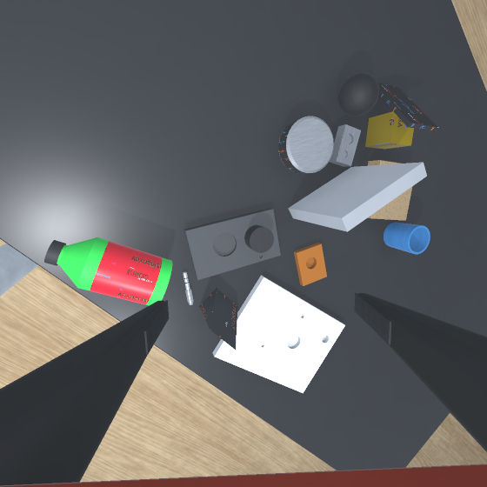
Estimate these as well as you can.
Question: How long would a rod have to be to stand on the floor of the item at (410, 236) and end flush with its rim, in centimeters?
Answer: 5.7

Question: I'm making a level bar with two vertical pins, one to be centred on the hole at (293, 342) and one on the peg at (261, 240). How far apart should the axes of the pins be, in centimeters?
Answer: 22.0

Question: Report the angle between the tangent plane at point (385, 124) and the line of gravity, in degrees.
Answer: 0

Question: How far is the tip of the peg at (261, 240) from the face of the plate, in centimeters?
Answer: 2.4

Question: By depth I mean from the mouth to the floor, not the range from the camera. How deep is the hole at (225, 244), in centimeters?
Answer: 0.6

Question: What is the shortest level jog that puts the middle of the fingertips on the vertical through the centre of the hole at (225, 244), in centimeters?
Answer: 7.2

